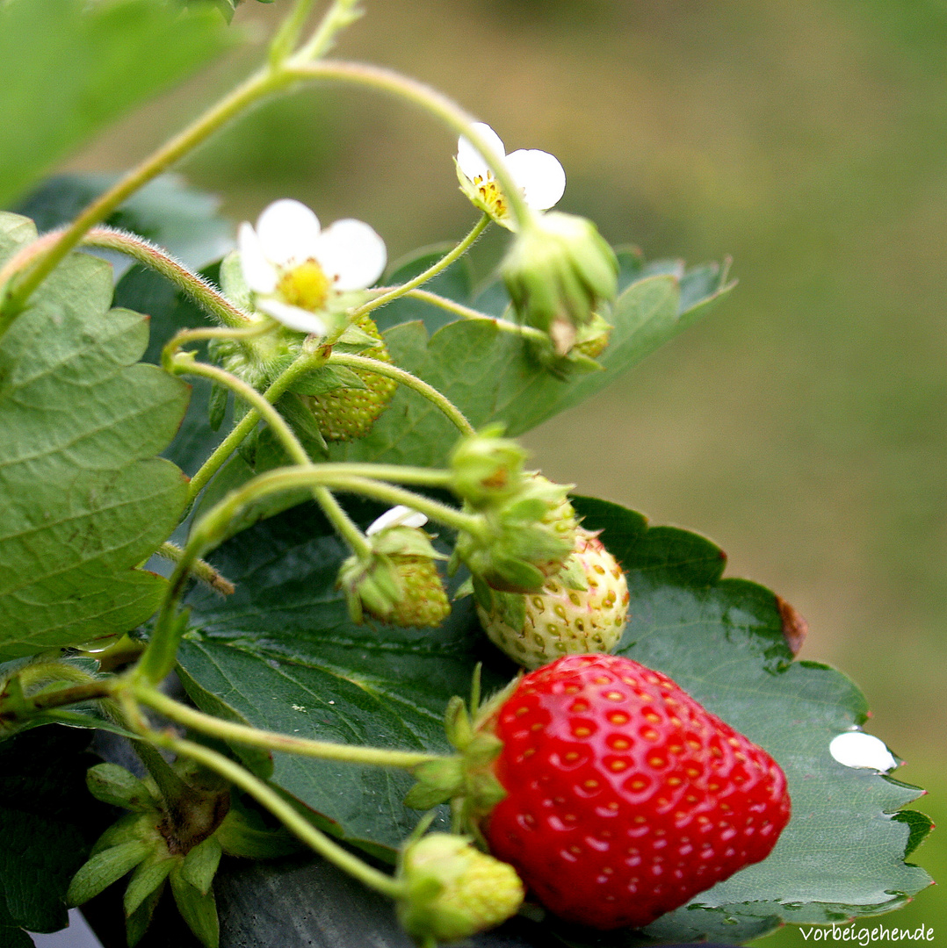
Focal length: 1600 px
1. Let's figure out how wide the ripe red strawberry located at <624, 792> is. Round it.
1 in
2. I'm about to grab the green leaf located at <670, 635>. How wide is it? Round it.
2 in
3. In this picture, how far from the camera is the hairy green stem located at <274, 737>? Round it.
6 in
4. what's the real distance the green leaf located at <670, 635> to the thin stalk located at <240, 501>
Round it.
3 in
